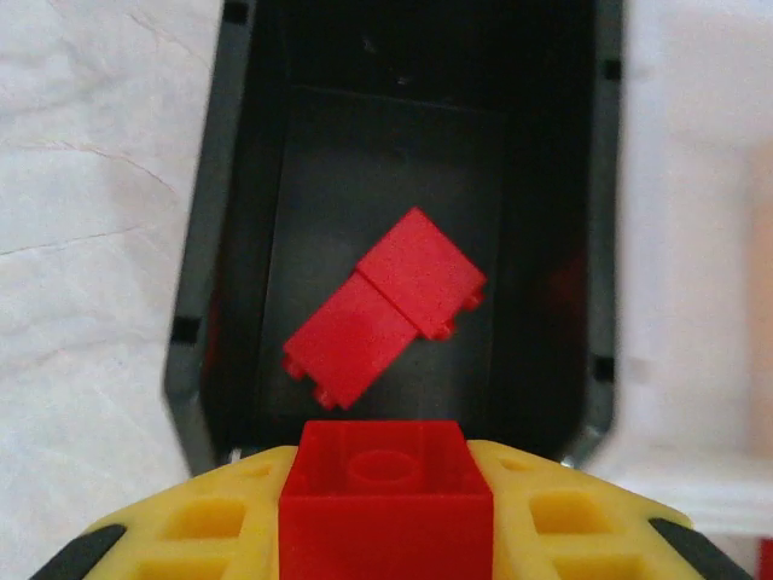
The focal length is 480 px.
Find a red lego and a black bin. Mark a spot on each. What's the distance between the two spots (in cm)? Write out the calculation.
Red lego: at (384, 500), depth ≈ 5.9 cm
Black bin: at (358, 111), depth ≈ 21.0 cm
Difference in the image plane ≈ 10.6 cm
Depth difference = 21.0 - 5.9 = 15.1 cm
Straight-line distance = √(difference in the image plane² + depth difference²) = √(10.6² + 15.1²) = 18.4 cm
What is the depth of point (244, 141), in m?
0.137
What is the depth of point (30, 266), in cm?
19.4
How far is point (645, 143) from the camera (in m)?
0.215
